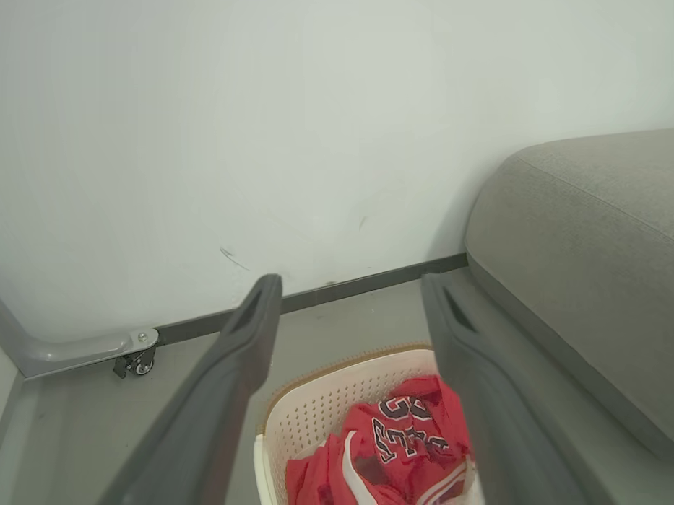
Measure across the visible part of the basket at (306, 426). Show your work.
Real size ≈ 22.5 cm
Opposite edges: (255, 472), (399, 345)
Size in pixels = √((399 - 255)² + (472 - 345)²) = 192 px
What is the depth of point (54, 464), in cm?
46.7
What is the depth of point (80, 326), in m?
0.558
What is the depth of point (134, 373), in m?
0.576
